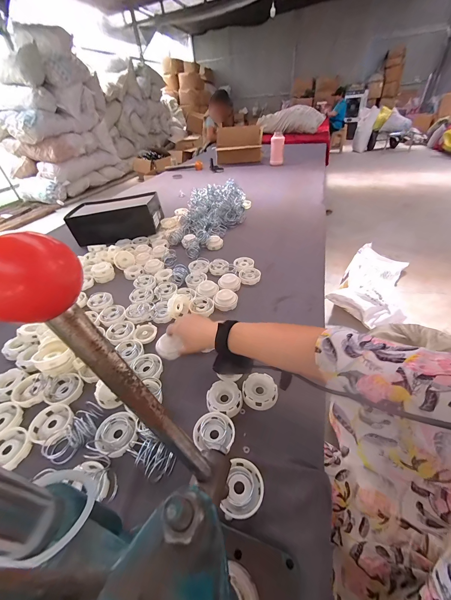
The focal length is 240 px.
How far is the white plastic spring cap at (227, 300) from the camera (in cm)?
66.9
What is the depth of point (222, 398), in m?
0.439
